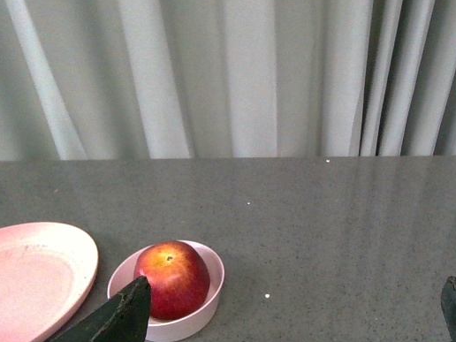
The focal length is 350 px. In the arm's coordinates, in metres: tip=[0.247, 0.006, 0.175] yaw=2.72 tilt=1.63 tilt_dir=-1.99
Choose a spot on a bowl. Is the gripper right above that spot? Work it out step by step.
Bowl: at (201, 317)
Going straight down, the gripper lands: below the image
Error right in the image ≈ -0.082 m
Error up in the image ≈ 0.188 m
Image right, in the arm's axes = (cos(yaw), sin(yaw)) = (cos(2.72), sin(2.72)) = (-0.912, 0.409)
Image up, in the arm's axes = (-sin(yaw), cos(yaw)) = (-0.409, -0.912)
Move = error right × image right + error up × image up = -0.082 × (-0.912, 0.409) + 0.188 × (-0.409, -0.912) = (-0.002, -0.205) m
Target = tip + move = (0.247, 0.006) + (-0.002, -0.205) = (0.245, -0.199) m
Distance to move = √((-0.002)² + (-0.205)²) = 0.205 m
Lined up (within 0.02 m)? 0.205 ≥ 0.02, so no
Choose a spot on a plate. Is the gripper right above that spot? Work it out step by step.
Plate: at (33, 284)
Going straight down, the gripper lands: below the image
Error right in the image ≈ -0.299 m
Error up in the image ≈ 0.254 m
Image right, in the arm's axes = (cos(yaw), sin(yaw)) = (cos(2.72), sin(2.72)) = (-0.912, 0.409)
Image up, in the arm's axes = (-sin(yaw), cos(yaw)) = (-0.409, -0.912)
Move = error right × image right + error up × image up = -0.299 × (-0.912, 0.409) + 0.254 × (-0.409, -0.912) = (0.169, -0.354) m
Target = tip + move = (0.247, 0.006) + (0.169, -0.354) = (0.416, -0.348) m
Distance to move = √(0.169² + (-0.354)²) = 0.392 m
Lined up (within 0.02 m)? 0.392 ≥ 0.02, so no
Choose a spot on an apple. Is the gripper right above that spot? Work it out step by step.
Apple: at (171, 277)
Going straight down, the gripper lands: below the image
Error right in the image ≈ -0.106 m
Error up in the image ≈ 0.195 m
Image right, in the arm's axes = (cos(yaw), sin(yaw)) = (cos(2.72), sin(2.72)) = (-0.912, 0.409)
Image up, in the arm's axes = (-sin(yaw), cos(yaw)) = (-0.409, -0.912)
Move = error right × image right + error up × image up = -0.106 × (-0.912, 0.409) + 0.195 × (-0.409, -0.912) = (0.017, -0.221) m
Target = tip + move = (0.247, 0.006) + (0.017, -0.221) = (0.264, -0.215) m
Distance to move = √(0.017² + (-0.221)²) = 0.222 m
Lined up (within 0.02 m)? 0.222 ≥ 0.02, so no
